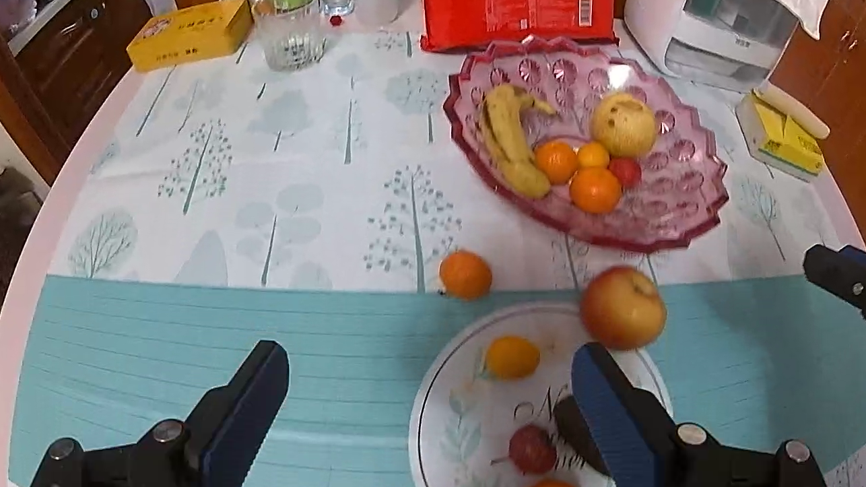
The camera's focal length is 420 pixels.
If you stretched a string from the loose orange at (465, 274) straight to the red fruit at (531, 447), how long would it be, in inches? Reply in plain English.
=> The Euclidean distance from the loose orange at (465, 274) to the red fruit at (531, 447) measures 5.0 inches.
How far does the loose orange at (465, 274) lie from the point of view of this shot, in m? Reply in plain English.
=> The distance between the lens and the loose orange at (465, 274) is 0.291 meters.
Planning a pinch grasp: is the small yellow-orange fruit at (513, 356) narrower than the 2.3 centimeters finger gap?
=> no
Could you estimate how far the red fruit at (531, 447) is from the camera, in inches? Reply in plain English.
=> From where the picture was taken, the red fruit at (531, 447) is about 9.1 inches away.
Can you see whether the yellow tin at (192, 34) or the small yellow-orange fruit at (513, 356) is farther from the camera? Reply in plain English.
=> Out of the yellow tin at (192, 34) and the small yellow-orange fruit at (513, 356), the one further from the camera is the yellow tin.
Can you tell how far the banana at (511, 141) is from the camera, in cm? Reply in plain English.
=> In camera coordinates, the banana at (511, 141) has a depth of 32.8 centimeters.
